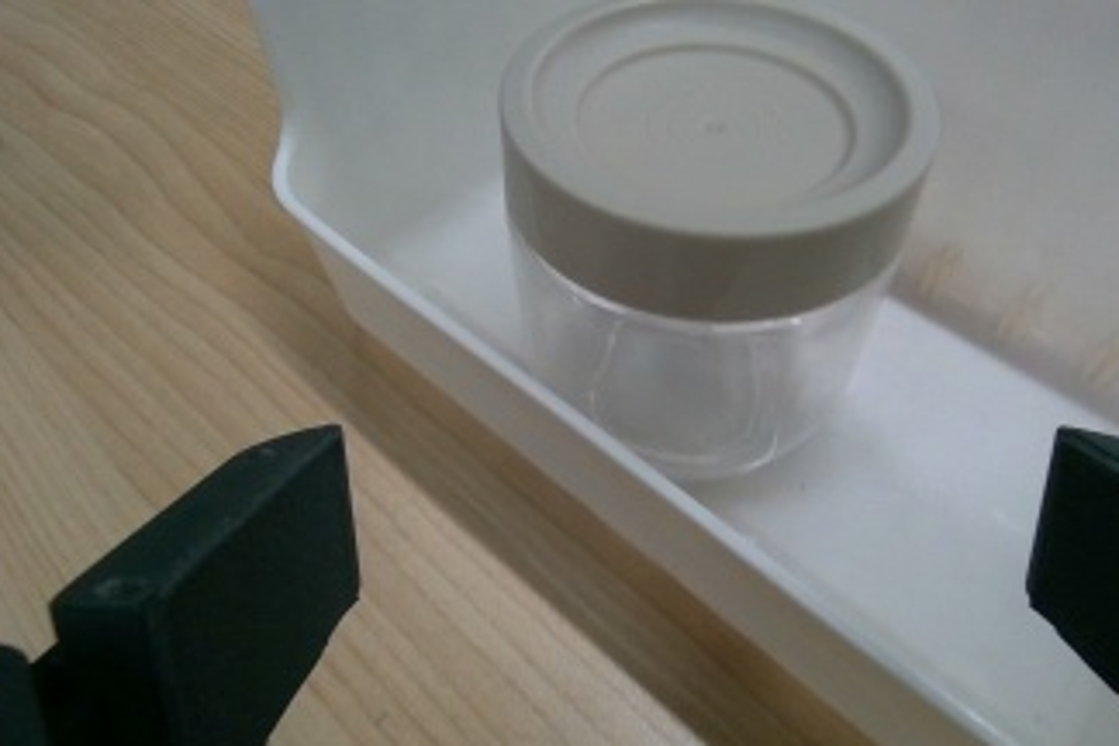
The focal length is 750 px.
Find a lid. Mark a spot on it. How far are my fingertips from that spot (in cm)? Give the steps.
Where the fingertips would meet: at (682, 471), depth ≈ 11.2 cm
Lid: at (723, 126), depth ≈ 13.8 cm
Ahead = object depth − fingertip depth = 13.8 − 11.2 = 2.6 cm
Right of the fingertips ≈ 1.0 cm
Down from the fingertips ≈ -6.2 cm
Distance = √(ahead² + right² + down²) = √(2.6² + 1.0² + (-6.2)²) = 6.8 cm
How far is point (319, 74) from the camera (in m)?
0.184
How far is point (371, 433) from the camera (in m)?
0.199
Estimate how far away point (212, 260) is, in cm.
23.6
